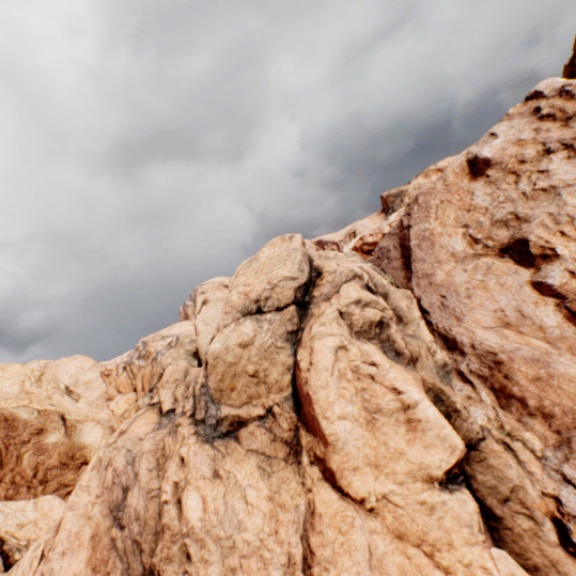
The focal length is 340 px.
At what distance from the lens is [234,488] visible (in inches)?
241

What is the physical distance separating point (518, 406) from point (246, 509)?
506cm

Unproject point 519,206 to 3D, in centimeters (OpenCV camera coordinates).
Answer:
(469, -164, 726)

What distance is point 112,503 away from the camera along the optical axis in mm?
7135

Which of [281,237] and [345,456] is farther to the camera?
[281,237]

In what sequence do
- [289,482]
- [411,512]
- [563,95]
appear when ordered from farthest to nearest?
[563,95] > [289,482] > [411,512]

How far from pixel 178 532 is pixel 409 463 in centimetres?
432

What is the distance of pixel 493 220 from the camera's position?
25.0 feet

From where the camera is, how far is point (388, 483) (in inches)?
191

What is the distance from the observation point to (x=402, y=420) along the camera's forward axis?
16.5 feet

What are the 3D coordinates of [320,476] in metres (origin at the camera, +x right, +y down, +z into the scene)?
(0.51, 3.09, 5.64)

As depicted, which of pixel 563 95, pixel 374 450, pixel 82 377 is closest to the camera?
pixel 374 450

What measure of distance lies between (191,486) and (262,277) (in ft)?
14.6

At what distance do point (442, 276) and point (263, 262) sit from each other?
4.09 metres

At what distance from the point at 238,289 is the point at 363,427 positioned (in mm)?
4352

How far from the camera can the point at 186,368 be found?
9.41 metres

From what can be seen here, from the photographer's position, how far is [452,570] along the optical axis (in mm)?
4152

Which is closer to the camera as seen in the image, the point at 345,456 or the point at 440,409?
the point at 345,456

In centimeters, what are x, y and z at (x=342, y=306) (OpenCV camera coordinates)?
(102, 36, 661)

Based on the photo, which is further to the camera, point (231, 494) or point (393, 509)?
point (231, 494)

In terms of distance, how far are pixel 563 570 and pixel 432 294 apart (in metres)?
4.81

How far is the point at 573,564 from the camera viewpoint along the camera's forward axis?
5.03 metres

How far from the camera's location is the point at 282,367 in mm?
7228
